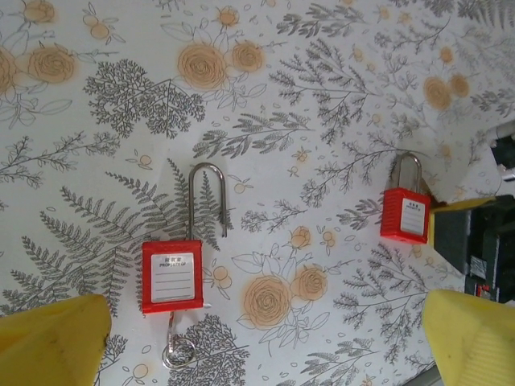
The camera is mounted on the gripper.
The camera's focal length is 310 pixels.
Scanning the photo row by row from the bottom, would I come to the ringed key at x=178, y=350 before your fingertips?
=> Yes.
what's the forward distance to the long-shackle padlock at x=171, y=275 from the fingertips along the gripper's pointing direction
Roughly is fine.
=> 4 inches.
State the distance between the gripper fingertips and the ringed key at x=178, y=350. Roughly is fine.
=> 6 inches.
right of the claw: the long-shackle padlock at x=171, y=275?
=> No.
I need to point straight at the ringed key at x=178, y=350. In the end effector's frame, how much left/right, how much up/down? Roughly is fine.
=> 2 inches left, 5 inches down.
